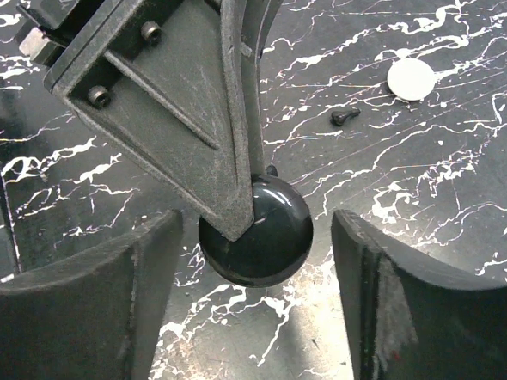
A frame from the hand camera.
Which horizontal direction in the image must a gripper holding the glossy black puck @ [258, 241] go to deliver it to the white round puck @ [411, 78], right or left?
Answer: Right
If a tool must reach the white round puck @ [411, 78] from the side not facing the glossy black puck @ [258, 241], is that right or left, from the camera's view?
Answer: Right
